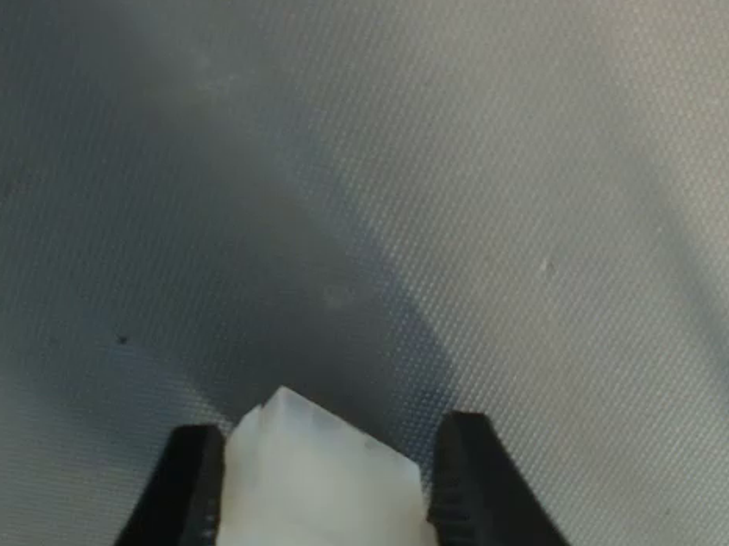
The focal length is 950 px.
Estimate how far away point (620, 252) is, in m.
0.113
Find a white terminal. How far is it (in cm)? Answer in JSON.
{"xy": [326, 529], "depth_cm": 10.9}
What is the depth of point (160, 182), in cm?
11.3
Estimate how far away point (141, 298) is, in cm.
11.9
